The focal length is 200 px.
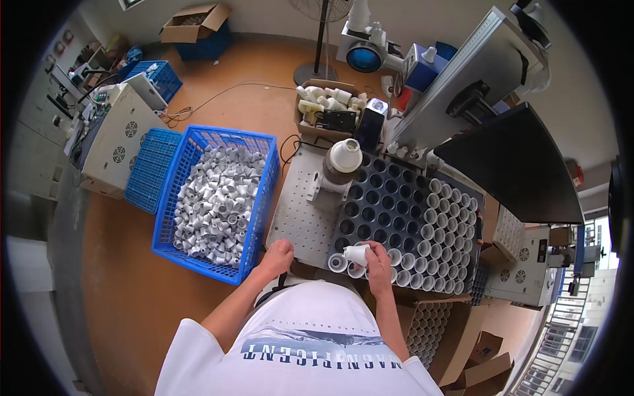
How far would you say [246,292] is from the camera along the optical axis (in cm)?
38.6

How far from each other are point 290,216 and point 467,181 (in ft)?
2.516

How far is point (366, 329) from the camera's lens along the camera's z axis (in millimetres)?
289

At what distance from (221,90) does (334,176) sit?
190.8 centimetres

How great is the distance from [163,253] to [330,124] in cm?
113.7

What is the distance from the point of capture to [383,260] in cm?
42.9

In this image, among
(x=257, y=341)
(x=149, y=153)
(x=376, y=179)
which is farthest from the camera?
(x=149, y=153)

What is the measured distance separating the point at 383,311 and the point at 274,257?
0.280m

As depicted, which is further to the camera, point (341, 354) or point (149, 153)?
point (149, 153)

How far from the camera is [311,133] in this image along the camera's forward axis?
0.660 m

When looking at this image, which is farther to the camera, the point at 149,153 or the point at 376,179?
the point at 149,153

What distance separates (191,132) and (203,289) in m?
0.993

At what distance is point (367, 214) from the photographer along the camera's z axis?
0.614 metres

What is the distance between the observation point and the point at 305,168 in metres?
0.650

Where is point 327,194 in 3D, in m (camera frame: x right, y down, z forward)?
(0.036, -0.040, 0.642)

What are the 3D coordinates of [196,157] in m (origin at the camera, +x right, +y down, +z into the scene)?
(-0.873, -0.358, 1.256)

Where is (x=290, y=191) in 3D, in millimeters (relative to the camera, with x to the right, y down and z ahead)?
(-80, -50, 636)

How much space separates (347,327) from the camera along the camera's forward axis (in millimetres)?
285

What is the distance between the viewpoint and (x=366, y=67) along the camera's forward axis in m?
0.399

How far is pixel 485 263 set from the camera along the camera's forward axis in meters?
1.339

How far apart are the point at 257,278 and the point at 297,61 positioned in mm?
1990

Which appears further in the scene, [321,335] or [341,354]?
[321,335]

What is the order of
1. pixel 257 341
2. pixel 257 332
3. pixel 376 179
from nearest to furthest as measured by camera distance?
pixel 257 341 → pixel 257 332 → pixel 376 179
